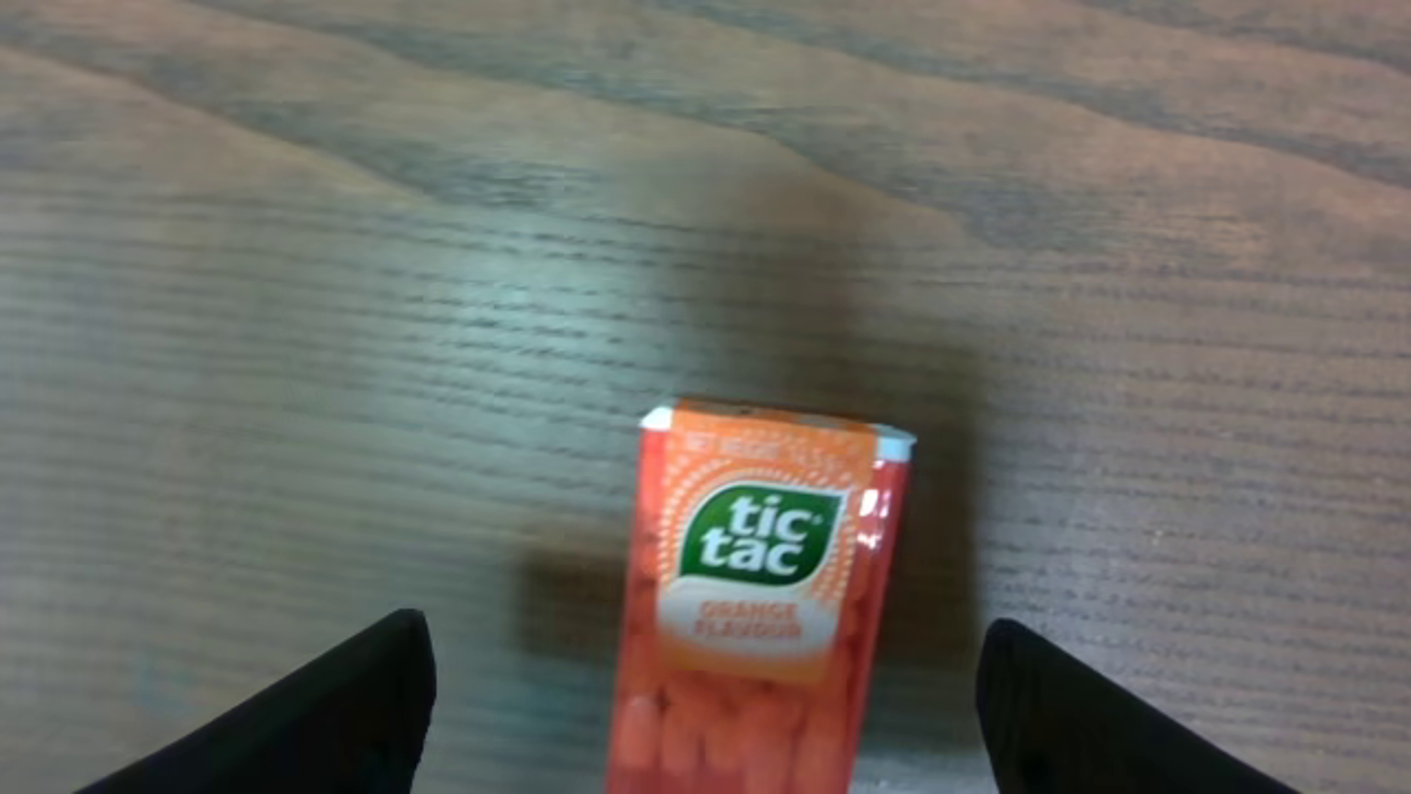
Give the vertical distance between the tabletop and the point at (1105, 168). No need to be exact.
0mm
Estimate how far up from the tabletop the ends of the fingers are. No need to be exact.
21mm
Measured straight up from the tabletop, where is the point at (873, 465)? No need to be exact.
17mm
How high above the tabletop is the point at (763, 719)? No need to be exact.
15mm
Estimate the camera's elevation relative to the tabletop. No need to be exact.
114mm
